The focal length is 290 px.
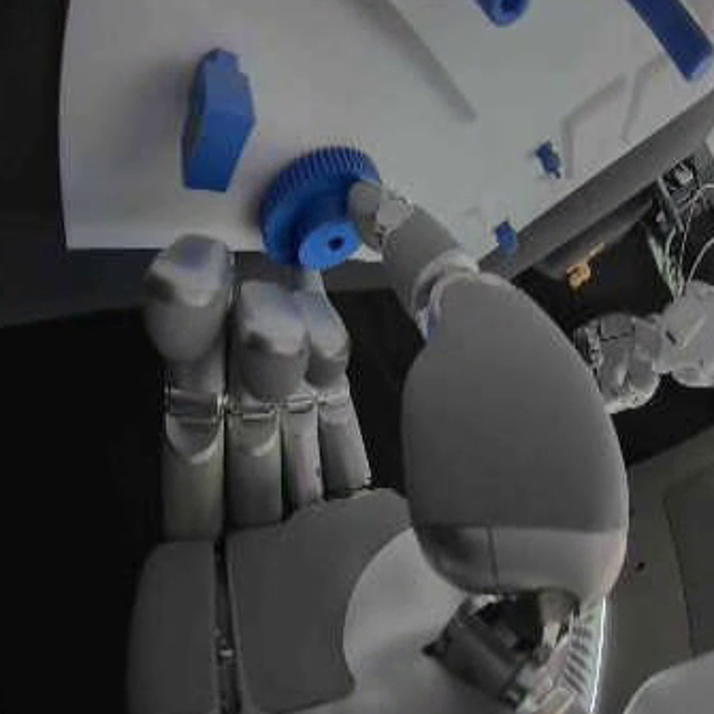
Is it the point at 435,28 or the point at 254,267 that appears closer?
the point at 435,28

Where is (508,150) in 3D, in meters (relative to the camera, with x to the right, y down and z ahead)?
(0.094, -0.102, 0.144)

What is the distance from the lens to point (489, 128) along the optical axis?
121 millimetres

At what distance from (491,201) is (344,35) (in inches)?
7.23

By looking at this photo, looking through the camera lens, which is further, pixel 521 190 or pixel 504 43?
pixel 521 190

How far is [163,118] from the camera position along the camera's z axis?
2.46 inches

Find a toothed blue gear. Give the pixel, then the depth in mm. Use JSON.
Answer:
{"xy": [314, 207], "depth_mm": 121}

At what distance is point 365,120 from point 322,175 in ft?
0.08

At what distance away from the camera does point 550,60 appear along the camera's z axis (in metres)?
0.08

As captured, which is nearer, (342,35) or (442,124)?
(342,35)

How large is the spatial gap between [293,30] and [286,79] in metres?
0.01

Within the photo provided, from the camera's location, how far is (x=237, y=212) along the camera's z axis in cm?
11.6

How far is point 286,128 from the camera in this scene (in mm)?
87

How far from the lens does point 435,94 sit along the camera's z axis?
93 mm

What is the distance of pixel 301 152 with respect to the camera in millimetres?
102

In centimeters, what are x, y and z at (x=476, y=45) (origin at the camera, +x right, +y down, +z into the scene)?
(3.9, -8.2, 6.7)

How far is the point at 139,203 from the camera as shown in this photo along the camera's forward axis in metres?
0.09
